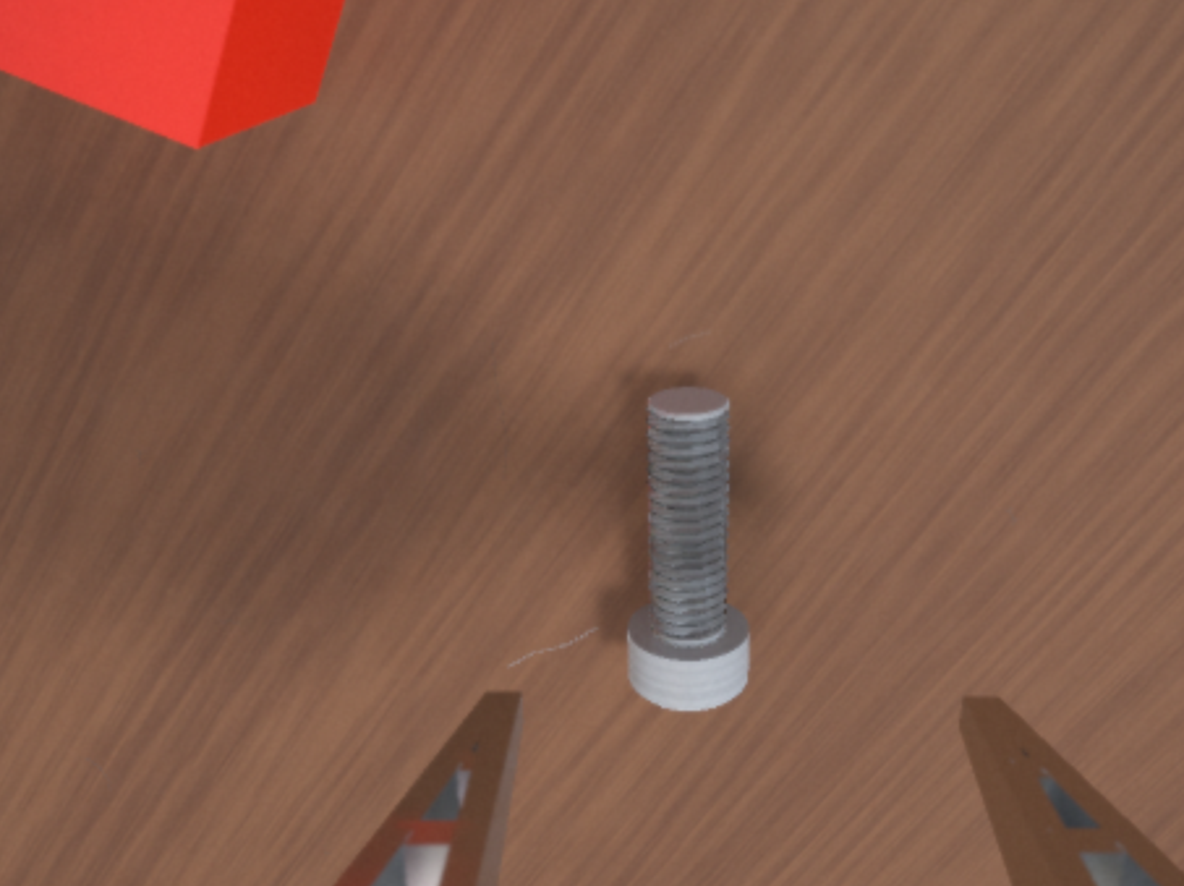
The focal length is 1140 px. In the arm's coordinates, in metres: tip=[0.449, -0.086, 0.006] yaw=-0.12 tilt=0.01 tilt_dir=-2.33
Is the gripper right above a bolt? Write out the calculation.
Bolt: pixel (688, 560)
Where the gripper would land: (724, 525)
Gap right in the picture ≈ -0.006 m
Gap up in the picture ≈ 0.001 m
Picture right, in the arm's axes = (cos(yaw), sin(yaw)) = (cos(-0.12), sin(-0.12)) = (0.993, -0.120)
Picture up, in the arm's axes = (-sin(yaw), cos(yaw)) = (0.120, 0.993)
Move = gap right * picture right + gap up * picture up = -0.006 * (0.993, -0.120) + 0.001 * (0.120, 0.993) = (-0.006, 0.002) m
Goal = tip + move = (0.449, -0.086) + (-0.006, 0.002) = (0.443, -0.084) m
Length of the move = sqrt((-0.006)^2 + 0.002^2) = 0.006 m
Lined up (within 0.02 m)? 0.006 < 0.02, so yes
